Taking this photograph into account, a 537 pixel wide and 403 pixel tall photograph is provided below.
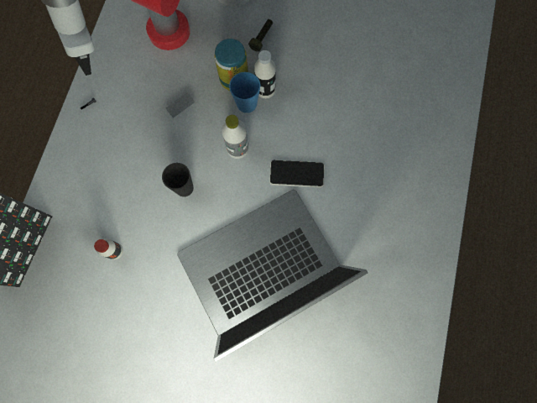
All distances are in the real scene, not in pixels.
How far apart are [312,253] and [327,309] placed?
141 millimetres

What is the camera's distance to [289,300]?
0.970 m

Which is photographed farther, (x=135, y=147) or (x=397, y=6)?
(x=397, y=6)

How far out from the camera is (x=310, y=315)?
1055 mm

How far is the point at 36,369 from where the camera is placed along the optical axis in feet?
3.376

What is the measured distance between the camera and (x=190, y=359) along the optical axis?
103.1 centimetres

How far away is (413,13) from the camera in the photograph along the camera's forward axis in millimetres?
1267

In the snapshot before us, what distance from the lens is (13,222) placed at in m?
0.975

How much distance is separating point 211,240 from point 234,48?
488 mm

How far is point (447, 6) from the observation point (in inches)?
50.05

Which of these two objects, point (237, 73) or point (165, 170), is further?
point (237, 73)

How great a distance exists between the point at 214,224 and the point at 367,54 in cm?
64.7

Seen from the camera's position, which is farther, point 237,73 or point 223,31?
point 223,31

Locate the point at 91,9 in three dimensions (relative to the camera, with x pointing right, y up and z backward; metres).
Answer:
(-0.926, 1.000, -2.255)

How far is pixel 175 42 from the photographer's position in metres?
1.214

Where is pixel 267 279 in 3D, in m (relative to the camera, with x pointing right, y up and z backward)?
(-0.003, -0.191, -1.065)

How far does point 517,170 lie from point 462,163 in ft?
3.535
